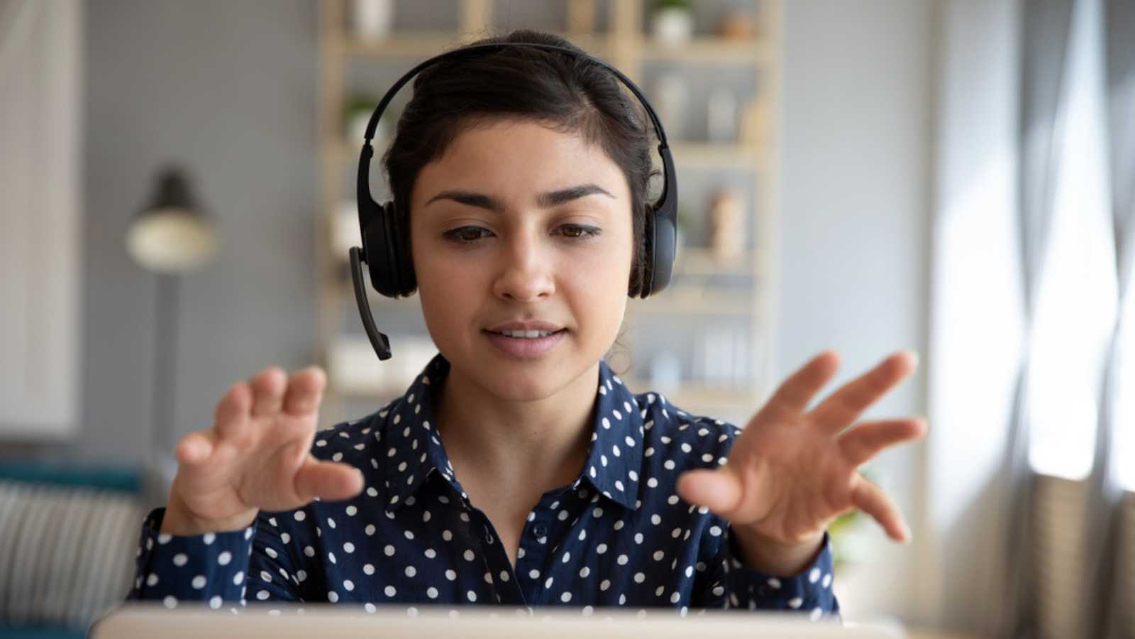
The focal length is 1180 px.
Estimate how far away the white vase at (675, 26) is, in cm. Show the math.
Opposite edges: (650, 25), (693, 25)
True size ≈ 16.3 cm
Size in the image = 693 - 650 = 43 px
Distance = focal length · true size / size in the image = 1180 · 16.3 / 43 = 447.3 cm
